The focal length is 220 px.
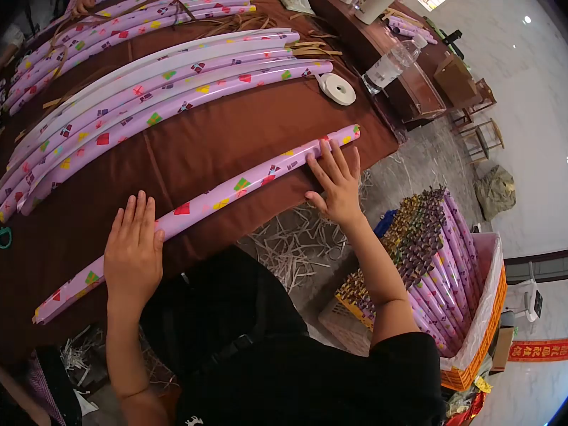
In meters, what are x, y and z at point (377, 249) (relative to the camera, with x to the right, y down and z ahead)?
(0.176, 0.068, 0.379)

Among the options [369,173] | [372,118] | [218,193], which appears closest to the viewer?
[218,193]

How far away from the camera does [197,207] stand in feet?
0.90

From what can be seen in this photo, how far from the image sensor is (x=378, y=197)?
1471 mm

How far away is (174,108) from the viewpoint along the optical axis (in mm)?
282

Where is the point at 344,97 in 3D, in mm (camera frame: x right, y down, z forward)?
(135, -259, 425)

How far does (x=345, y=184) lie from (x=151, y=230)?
1.018 feet

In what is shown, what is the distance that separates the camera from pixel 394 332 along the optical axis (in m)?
0.24

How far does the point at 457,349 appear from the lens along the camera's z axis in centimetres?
53.8

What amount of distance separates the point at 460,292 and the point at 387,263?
55.7cm

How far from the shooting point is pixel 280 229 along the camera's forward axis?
3.776ft

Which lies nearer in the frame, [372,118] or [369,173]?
[372,118]

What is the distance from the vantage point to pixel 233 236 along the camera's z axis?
0.32 meters

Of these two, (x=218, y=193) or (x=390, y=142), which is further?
(x=390, y=142)

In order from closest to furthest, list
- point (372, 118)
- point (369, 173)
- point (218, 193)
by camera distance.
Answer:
point (218, 193)
point (372, 118)
point (369, 173)

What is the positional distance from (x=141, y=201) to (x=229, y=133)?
0.18 m

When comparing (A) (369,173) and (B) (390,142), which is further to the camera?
(A) (369,173)

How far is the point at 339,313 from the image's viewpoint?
1.11 m

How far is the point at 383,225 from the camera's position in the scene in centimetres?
138.3

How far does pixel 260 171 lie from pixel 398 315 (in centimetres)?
31.2

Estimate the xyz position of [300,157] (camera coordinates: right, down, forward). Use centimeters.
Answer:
(2.7, -8.9, 34.3)

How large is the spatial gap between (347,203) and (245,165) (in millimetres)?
187

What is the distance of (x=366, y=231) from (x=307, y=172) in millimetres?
154
